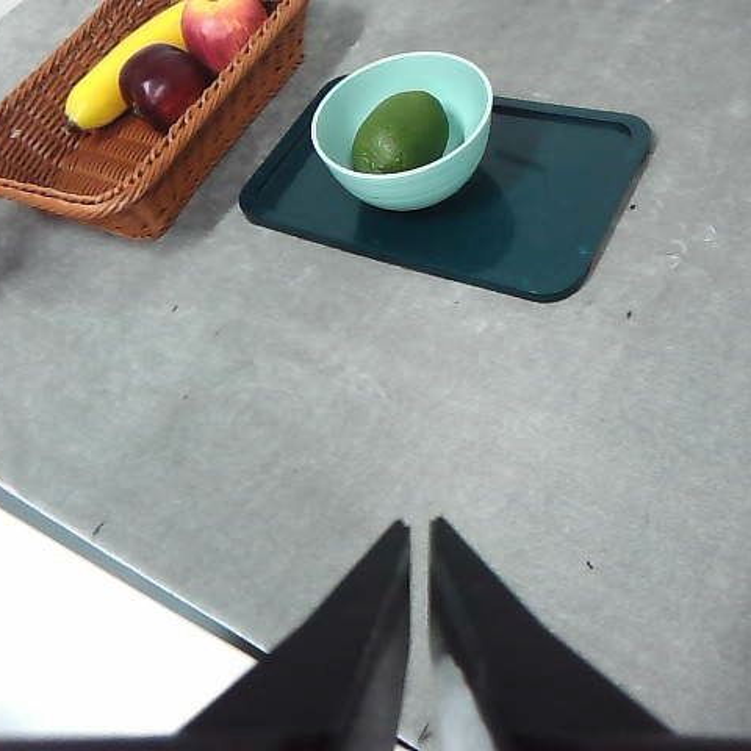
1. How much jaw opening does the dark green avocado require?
0.059 m.
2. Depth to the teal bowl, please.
0.428 m.
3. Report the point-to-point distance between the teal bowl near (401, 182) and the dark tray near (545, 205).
0.101 m.
